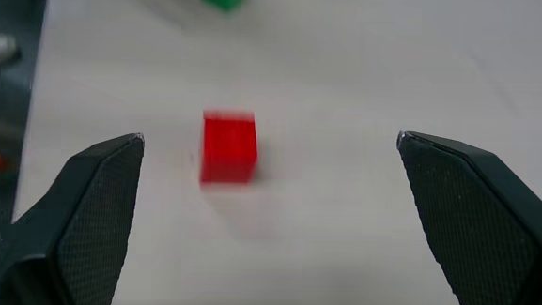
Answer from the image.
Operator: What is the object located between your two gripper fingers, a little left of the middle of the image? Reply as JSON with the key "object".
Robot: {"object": "red cube"}
Operator: What is the maximum extent of the red cube @ x=229, y=147? Report lengths in millimetres.
Robot: 43
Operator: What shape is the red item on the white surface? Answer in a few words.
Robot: A cube
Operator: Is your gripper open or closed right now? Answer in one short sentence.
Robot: Your gripper is open.
